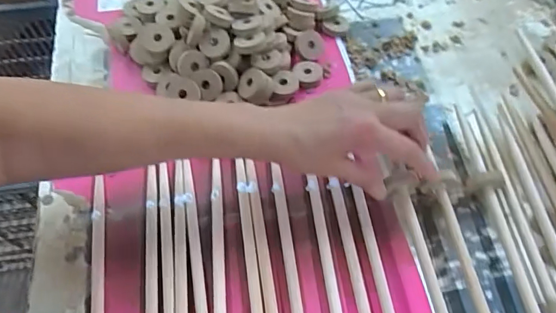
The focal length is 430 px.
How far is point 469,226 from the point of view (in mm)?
419

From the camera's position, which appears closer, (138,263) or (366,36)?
(138,263)

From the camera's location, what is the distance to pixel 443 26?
55.5 centimetres

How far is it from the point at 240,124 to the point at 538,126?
1.113 ft

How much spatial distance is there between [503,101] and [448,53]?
0.091 metres

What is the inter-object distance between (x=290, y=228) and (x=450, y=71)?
0.281m

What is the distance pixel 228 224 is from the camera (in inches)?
16.47

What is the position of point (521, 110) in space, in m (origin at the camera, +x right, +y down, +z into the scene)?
(0.279, -0.052, 0.488)

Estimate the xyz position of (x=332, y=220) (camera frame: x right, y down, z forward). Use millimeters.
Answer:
(54, 63, 420)

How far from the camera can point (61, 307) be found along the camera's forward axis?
379mm

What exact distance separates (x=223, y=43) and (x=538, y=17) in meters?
0.417

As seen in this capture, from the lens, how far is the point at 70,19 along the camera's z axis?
0.565 meters

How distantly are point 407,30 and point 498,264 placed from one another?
305mm

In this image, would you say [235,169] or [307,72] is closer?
[235,169]

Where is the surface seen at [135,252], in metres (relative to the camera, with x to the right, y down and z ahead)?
(-0.136, 0.092, 0.409)

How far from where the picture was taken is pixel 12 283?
3.504 feet

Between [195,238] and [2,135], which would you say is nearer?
[2,135]

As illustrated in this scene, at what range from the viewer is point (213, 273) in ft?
1.312

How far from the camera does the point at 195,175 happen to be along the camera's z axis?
42.5 centimetres

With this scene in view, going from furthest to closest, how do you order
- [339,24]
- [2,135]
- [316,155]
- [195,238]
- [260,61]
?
1. [339,24]
2. [260,61]
3. [195,238]
4. [316,155]
5. [2,135]

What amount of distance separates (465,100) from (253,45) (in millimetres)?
252

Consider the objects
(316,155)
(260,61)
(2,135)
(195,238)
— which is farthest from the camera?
(260,61)

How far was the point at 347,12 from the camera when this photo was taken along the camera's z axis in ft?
1.860
